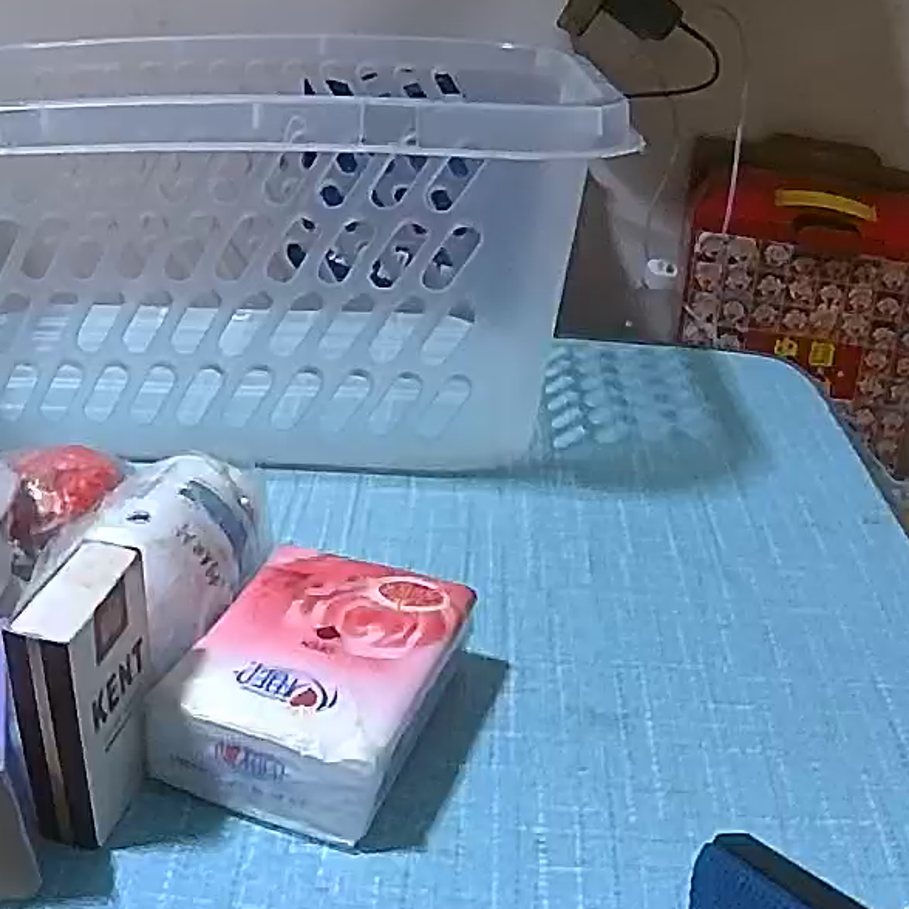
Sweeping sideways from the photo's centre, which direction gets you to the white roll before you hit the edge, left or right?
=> left
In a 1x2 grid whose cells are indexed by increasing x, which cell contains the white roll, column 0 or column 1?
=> column 0
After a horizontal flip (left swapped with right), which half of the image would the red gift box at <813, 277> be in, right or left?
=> left
